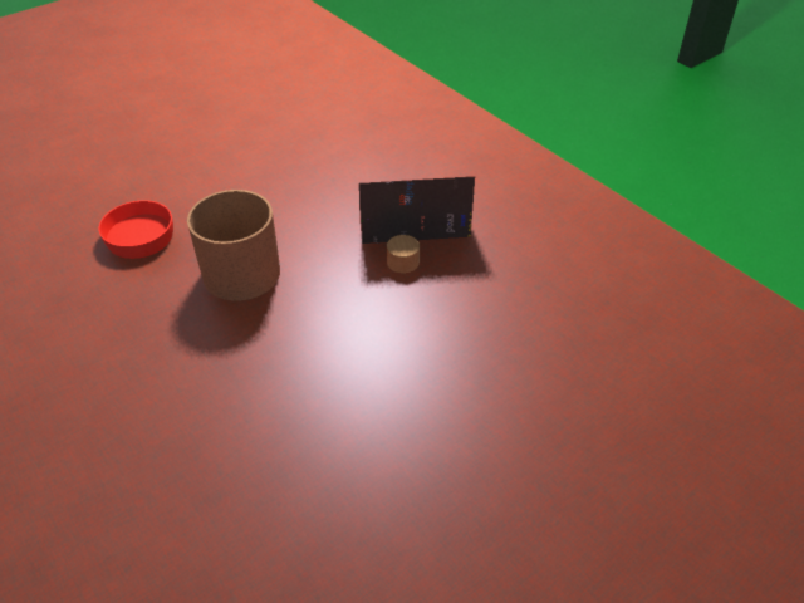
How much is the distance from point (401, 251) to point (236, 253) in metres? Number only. 0.184
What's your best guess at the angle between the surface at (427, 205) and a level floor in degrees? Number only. 90
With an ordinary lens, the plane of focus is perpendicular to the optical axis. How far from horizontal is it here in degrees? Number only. 44
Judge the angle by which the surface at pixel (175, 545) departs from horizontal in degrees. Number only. 0
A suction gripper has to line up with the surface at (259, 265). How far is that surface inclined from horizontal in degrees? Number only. 89
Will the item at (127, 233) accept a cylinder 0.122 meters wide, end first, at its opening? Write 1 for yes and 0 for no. 0
